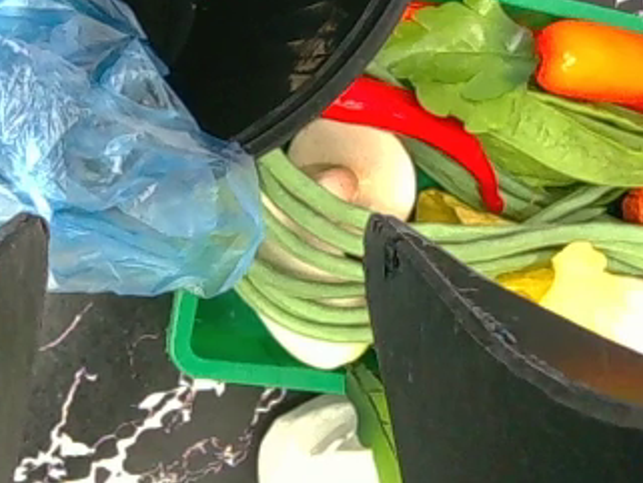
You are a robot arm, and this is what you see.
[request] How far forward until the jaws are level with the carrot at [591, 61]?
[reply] 23.9 centimeters
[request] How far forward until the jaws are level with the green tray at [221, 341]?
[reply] 11.5 centimeters
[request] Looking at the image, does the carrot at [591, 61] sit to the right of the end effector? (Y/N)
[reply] Y
